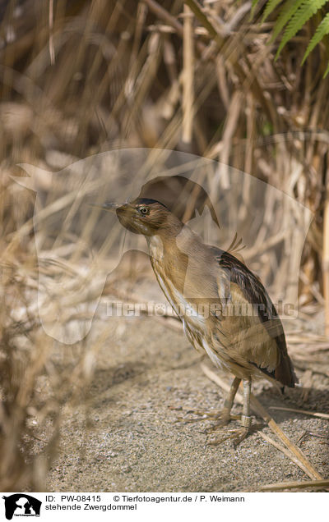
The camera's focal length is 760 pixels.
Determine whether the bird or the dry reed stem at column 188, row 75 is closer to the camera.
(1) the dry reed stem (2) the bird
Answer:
(2) the bird
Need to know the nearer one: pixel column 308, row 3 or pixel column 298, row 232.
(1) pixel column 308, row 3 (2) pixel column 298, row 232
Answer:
(1) pixel column 308, row 3
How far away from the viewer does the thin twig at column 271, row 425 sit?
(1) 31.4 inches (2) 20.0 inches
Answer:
(1) 31.4 inches
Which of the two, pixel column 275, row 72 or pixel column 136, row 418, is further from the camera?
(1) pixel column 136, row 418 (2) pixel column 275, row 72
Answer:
(2) pixel column 275, row 72
